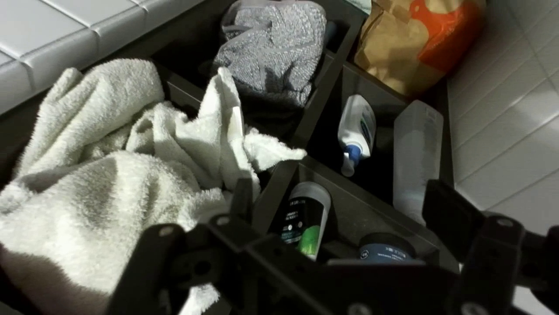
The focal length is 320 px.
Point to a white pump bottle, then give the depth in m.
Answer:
[358,123], 0.519 m

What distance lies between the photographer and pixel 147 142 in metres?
0.310

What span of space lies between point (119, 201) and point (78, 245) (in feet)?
0.122

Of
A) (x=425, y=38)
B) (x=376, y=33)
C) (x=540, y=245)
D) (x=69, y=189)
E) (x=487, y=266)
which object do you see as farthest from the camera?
(x=376, y=33)

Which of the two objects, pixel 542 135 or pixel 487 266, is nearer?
pixel 487 266

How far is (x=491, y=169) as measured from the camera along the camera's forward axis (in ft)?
1.348

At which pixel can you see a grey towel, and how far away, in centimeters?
(280, 52), 47.5 centimeters

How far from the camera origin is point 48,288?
0.735 feet

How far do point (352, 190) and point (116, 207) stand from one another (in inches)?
9.43

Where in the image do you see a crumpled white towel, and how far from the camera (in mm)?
(109, 187), 241 mm

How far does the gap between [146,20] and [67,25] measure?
0.095 m

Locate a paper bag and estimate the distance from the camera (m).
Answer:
(392, 43), 0.598 m

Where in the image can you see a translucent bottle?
(416, 153)

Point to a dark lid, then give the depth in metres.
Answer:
(385, 239), 0.369 metres

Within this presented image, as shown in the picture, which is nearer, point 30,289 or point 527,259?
point 527,259

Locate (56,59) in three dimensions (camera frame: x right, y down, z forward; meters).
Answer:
(-0.196, -0.086, 0.281)

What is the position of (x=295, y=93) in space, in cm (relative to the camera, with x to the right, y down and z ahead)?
(2.6, -10.7, 53.7)

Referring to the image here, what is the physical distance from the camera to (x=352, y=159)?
0.493 m

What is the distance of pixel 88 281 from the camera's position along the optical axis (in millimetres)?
221

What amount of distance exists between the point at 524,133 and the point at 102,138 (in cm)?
47.4

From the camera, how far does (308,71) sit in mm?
519

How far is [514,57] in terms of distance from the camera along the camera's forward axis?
1.674 ft

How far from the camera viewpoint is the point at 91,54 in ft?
1.030
